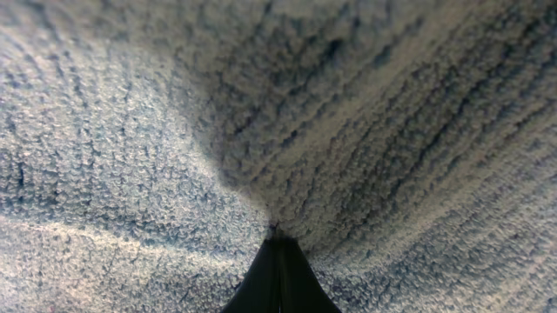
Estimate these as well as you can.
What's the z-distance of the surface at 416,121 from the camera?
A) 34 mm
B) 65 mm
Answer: B) 65 mm
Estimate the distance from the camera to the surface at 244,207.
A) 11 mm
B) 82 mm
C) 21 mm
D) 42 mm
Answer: B) 82 mm
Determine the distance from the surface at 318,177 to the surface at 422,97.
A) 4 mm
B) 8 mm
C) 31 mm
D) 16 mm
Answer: C) 31 mm
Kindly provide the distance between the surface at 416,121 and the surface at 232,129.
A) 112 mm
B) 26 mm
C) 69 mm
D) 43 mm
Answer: D) 43 mm
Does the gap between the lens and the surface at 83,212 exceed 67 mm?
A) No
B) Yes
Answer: B) Yes
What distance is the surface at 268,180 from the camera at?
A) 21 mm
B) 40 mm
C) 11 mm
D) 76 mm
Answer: D) 76 mm
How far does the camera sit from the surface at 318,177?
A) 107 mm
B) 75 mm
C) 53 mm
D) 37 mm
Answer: B) 75 mm
